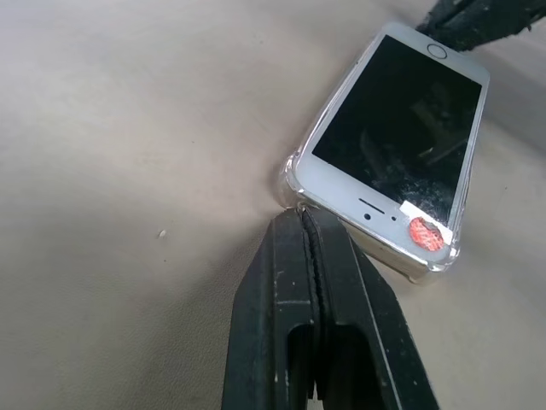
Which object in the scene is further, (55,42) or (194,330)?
(55,42)

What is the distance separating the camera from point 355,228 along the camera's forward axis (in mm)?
103

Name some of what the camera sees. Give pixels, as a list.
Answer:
- clear plastic phone case [289, 181]
- white smartphone [394, 128]

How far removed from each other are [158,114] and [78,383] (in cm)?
8.2

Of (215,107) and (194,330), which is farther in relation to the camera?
(215,107)

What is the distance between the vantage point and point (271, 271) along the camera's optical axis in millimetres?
65

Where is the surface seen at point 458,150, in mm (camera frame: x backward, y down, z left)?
(-128, -21, -71)

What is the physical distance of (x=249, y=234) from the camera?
0.334ft

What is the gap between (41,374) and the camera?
0.245 ft

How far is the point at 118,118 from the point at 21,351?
0.072 m

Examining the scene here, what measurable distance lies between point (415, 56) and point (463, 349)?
12.3 centimetres

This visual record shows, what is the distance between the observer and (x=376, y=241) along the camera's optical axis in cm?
10.2

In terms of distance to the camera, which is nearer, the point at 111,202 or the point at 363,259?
the point at 363,259

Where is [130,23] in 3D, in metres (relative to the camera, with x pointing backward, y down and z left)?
(-0.133, -0.073, 0.057)

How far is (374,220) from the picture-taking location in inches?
4.13

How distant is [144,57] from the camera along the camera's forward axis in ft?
0.414

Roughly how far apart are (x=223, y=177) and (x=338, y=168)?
38 millimetres

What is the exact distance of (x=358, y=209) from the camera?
10.6 centimetres
